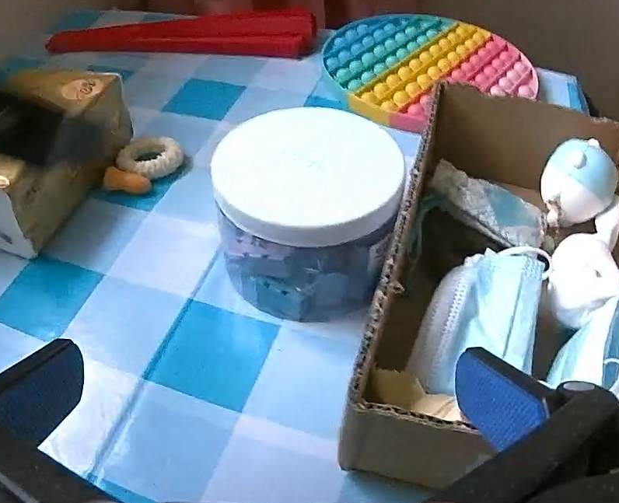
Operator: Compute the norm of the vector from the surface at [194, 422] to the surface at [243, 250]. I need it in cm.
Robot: I get 8.8 centimetres.
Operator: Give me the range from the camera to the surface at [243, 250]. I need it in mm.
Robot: The camera is 287 millimetres from the surface at [243, 250].
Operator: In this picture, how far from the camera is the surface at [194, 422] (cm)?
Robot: The surface at [194, 422] sits about 26.2 centimetres away.
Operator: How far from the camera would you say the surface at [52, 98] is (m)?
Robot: Close to 0.351 metres.
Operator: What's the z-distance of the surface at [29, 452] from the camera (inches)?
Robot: About 2.6 inches.
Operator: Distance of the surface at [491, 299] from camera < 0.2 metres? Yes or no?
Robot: no
